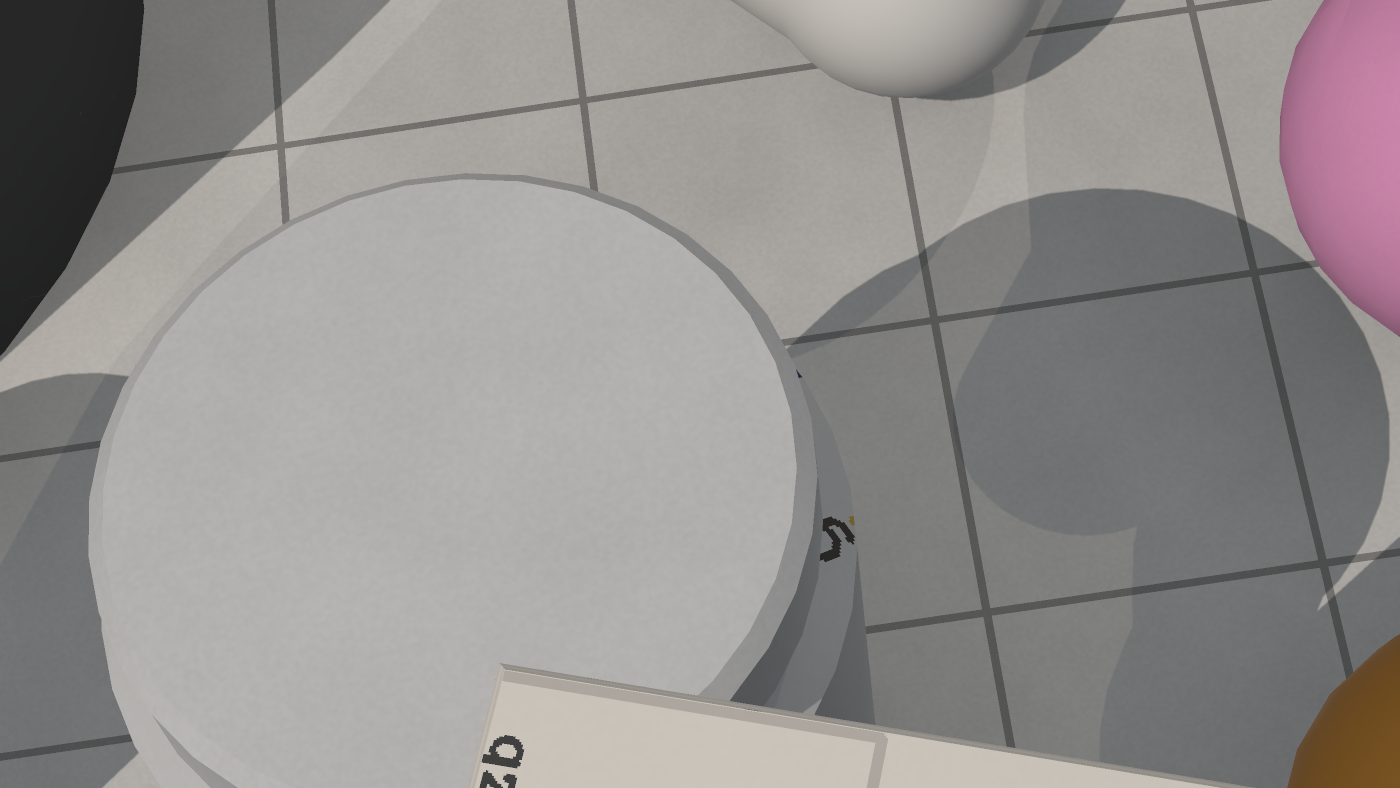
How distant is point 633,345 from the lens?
12.89 inches

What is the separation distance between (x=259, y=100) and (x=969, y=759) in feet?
0.928

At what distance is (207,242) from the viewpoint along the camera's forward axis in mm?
497

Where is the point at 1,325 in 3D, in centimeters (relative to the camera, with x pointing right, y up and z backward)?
(-10.9, 1.1, -48.6)

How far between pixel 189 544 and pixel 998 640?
0.541 ft

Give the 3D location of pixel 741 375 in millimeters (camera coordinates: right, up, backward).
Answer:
(4, 2, -325)

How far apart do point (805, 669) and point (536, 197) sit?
0.059m

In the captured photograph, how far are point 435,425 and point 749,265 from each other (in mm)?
167

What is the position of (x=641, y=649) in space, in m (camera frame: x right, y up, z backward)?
(-0.006, -0.026, -0.311)

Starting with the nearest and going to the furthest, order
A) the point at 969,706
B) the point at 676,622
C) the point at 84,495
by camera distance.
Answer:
the point at 676,622, the point at 969,706, the point at 84,495

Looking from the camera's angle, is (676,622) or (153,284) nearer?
(676,622)

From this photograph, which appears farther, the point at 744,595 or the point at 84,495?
the point at 84,495

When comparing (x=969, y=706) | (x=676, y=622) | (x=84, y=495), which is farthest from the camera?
(x=84, y=495)

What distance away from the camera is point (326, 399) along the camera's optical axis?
12.90 inches

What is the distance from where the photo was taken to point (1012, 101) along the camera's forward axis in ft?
1.627

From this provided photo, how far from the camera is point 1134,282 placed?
0.479m

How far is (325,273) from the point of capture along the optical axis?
1.098 feet

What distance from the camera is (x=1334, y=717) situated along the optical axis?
395 millimetres

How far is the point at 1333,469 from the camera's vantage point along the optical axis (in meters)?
0.461

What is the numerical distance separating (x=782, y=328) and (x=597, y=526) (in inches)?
6.54

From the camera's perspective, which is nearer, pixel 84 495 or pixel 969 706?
pixel 969 706

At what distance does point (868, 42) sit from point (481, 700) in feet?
0.609

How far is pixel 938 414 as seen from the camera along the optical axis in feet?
1.547
